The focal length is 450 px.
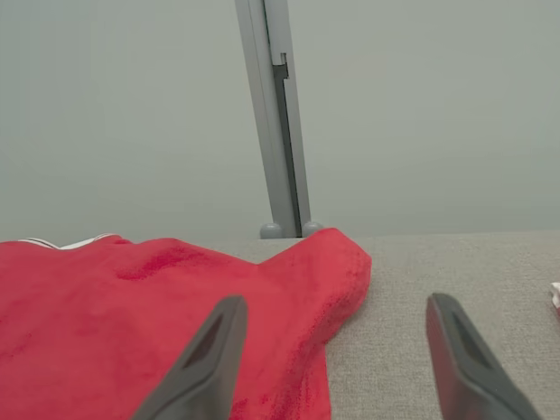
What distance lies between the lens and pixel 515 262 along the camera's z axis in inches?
13.24

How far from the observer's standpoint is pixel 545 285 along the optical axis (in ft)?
0.984

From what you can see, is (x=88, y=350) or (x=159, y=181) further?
(x=159, y=181)

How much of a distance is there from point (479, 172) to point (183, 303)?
54.7 centimetres

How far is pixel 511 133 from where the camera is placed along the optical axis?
2.138 feet

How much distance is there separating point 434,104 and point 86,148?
0.574 metres

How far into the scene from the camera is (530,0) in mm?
587

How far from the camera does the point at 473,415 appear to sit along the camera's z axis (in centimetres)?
7.2

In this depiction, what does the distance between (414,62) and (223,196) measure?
37.3cm

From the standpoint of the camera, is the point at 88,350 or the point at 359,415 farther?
the point at 88,350

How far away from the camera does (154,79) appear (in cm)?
74.0

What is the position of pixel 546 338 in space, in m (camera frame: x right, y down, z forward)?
(0.160, 0.076, 0.247)

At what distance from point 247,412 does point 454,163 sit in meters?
0.585

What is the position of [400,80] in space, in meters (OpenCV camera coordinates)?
(0.175, -0.188, 0.660)

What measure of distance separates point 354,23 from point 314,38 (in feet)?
0.195

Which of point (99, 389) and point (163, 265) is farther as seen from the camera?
point (163, 265)

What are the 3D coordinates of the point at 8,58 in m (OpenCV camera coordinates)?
(-0.425, -0.236, 0.771)

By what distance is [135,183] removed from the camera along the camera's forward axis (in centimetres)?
81.4

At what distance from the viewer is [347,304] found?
27.4cm

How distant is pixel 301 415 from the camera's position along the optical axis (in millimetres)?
209

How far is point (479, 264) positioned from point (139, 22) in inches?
23.90

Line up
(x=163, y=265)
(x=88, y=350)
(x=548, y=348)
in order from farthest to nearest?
(x=163, y=265) → (x=88, y=350) → (x=548, y=348)

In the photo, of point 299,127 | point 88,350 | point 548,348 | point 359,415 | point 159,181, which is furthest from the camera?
point 159,181
